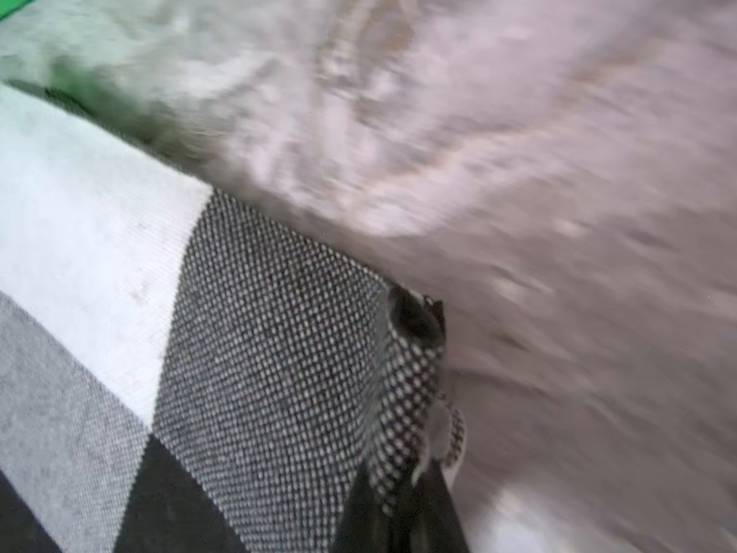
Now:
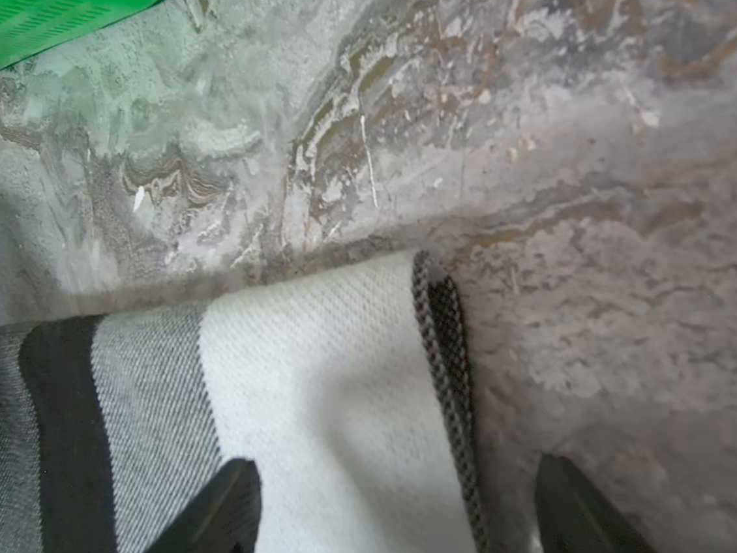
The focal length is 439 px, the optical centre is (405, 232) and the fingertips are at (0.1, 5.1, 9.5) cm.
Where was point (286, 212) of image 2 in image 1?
[323, 129]
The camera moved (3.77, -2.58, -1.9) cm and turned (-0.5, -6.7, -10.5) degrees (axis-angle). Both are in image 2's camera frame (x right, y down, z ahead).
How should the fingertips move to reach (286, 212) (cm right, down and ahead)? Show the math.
In image 1: (323, 129)
Lens distortion: small
With the camera's turn undone = (323, 129) rotated by (0.5, 6.7, 10.5) degrees = (395, 118)
Shift in x = 395 − 286 = 109 px
Pixels from centre = 395 − 405 = -10 px
Depth = (focal length × move right − pixels from centre × move ahead) ÷ shift = (439 × 3.77 − (-10) × (-1.9)) ÷ 109 = (1655.03 − 19) ÷ 109 = 1636.03 ÷ 109 = 15.0 cm
Right of the camera = (x − centre x) × depth ÷ focal length = (286 − 405) × 15.0 ÷ 439 = -4.1 cm
Down from the camera = (y − centre y) × depth ÷ focal length = (212 − 232) × 15.0 ÷ 439 = -0.7 cm
From the fingertips = (right, down, depth) − fingertips = (-4.1, -0.7, 15.0) − (0.1, 5.1, 9.5) = (-4.2, -5.8, 5.5) cm
If I closed now, would that point be between the fingertips? no
